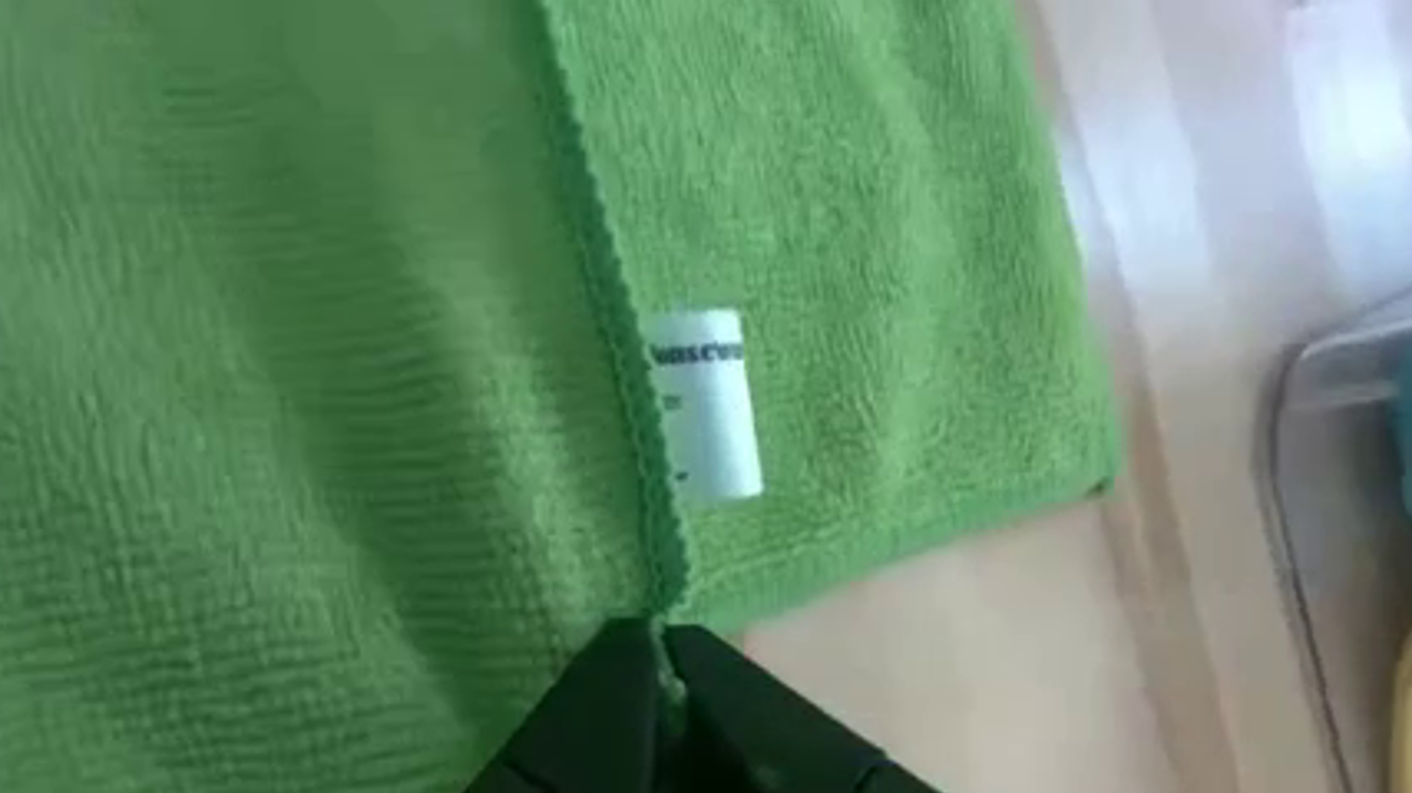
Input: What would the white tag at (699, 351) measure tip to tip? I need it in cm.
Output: 2.6cm.
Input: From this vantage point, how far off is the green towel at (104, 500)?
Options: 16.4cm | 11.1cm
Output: 11.1cm
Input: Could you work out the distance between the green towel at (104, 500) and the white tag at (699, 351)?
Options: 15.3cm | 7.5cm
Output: 7.5cm
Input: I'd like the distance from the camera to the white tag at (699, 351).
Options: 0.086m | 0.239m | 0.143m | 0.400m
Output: 0.143m
